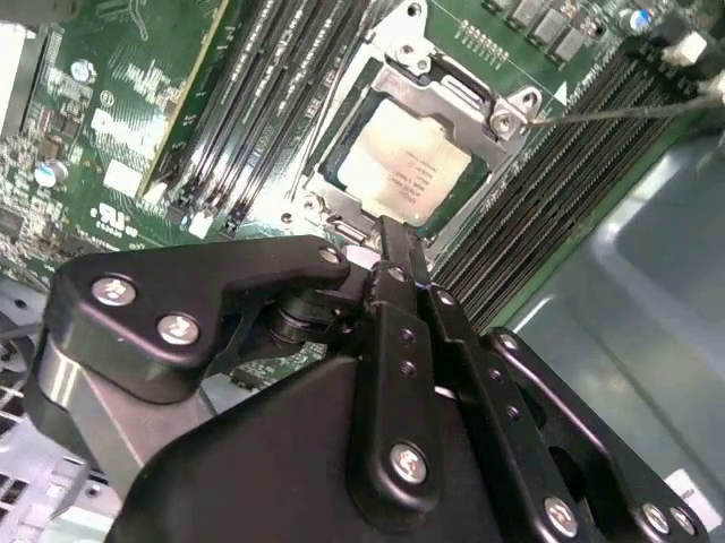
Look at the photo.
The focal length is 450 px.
the green motherboard located at (x=126, y=126) depth (from camera)	17.7 centimeters
straight-line distance the cpu located at (x=414, y=170) to the green motherboard located at (x=126, y=126)	11.6 centimeters
closest to lens, point (x=586, y=417) or the socket located at (x=453, y=85)	Point (x=586, y=417)
3D dist point (x=519, y=144) to point (x=701, y=214)	7.2 centimeters
point (x=390, y=120) distance from lens	17.2 centimeters
3D dist the socket located at (x=453, y=85) to point (x=390, y=120)	2.6 centimeters
camera range to the cpu located at (x=414, y=170)	18.1 centimeters
